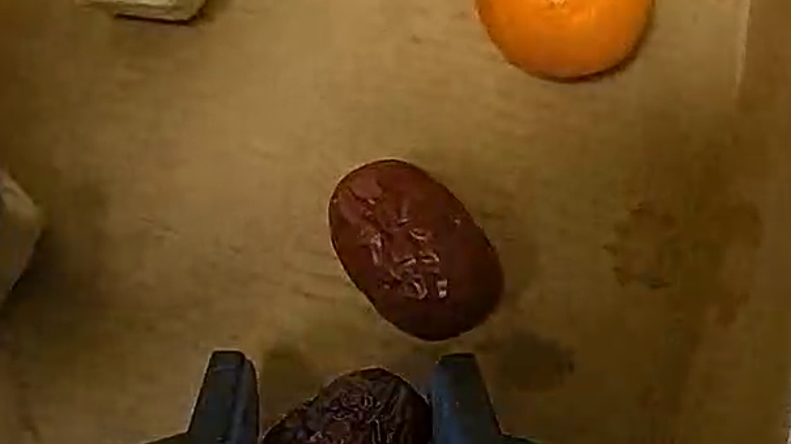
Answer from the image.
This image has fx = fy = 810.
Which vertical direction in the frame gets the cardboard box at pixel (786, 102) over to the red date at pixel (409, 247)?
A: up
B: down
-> B
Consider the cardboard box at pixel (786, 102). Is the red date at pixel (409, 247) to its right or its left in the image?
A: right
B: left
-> B
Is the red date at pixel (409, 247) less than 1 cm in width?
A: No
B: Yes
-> A
